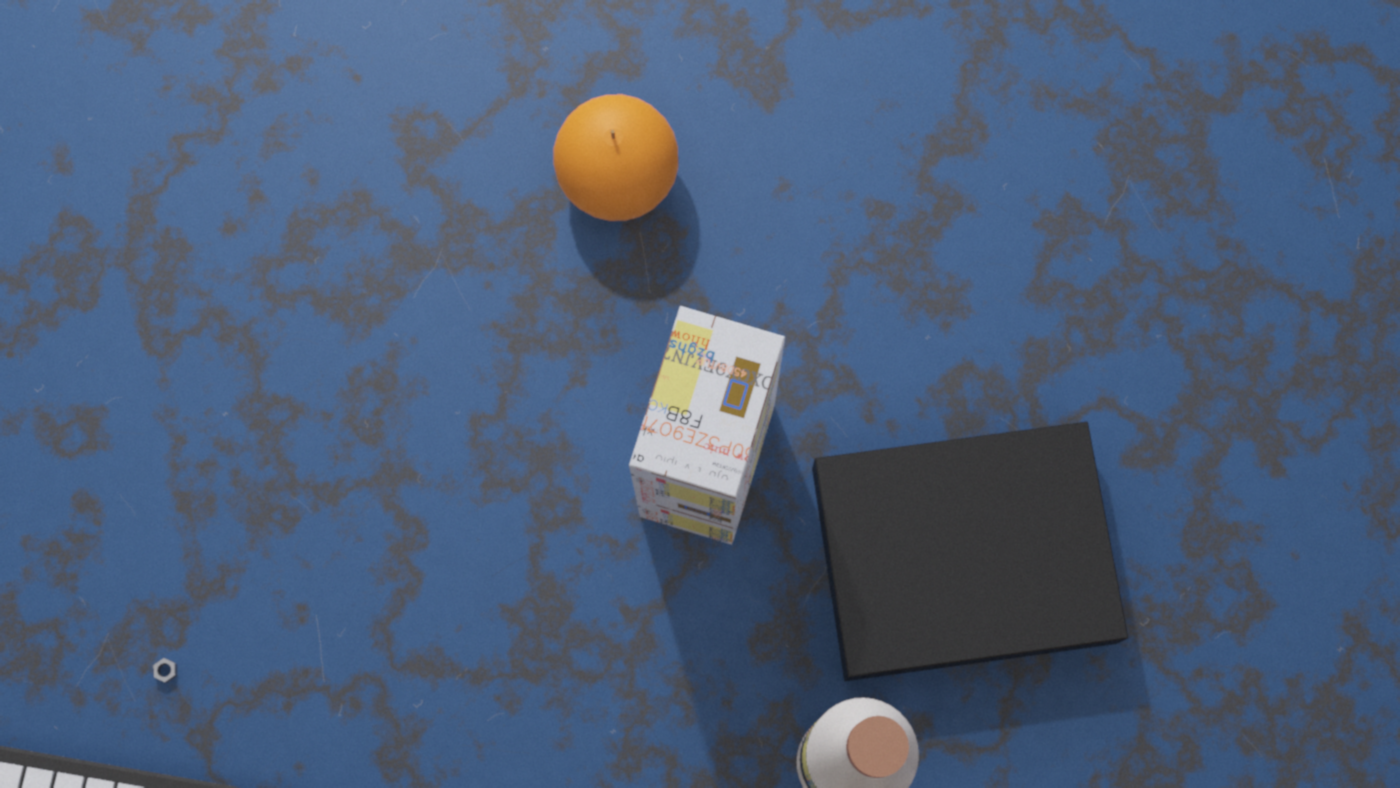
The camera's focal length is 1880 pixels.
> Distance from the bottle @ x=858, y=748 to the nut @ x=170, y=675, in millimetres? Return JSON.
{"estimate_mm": 468}
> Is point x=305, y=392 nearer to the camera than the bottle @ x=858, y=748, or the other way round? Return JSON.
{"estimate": "bottle @ x=858, y=748"}
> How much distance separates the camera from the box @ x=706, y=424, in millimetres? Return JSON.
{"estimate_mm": 1028}
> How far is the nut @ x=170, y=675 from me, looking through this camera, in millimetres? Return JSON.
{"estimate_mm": 1163}
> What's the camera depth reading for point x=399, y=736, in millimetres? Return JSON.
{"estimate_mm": 1161}
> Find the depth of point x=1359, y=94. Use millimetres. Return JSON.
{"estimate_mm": 1254}
